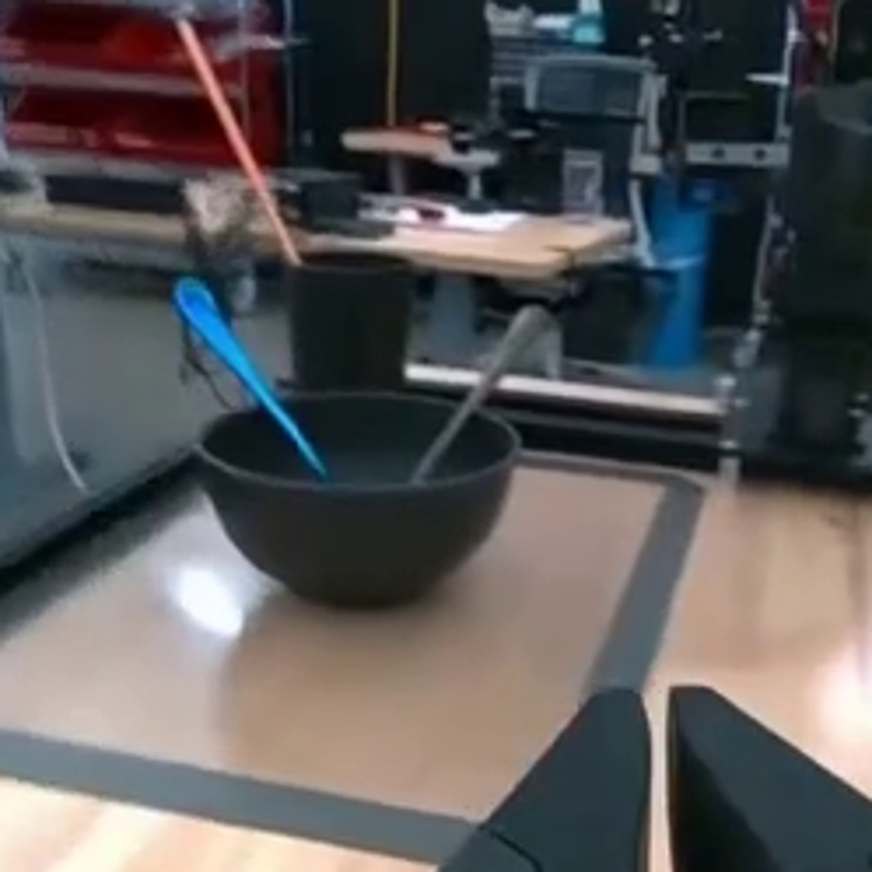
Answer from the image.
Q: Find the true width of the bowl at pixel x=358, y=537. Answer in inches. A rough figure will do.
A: The bowl at pixel x=358, y=537: about 5 in.
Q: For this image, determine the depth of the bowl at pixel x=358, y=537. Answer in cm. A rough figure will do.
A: Estimated at 49 cm.
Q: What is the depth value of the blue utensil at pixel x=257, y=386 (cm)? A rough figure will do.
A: Its depth is about 57 cm.
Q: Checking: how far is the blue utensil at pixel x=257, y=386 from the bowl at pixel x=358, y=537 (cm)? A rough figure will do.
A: Around 13 cm, point to point.
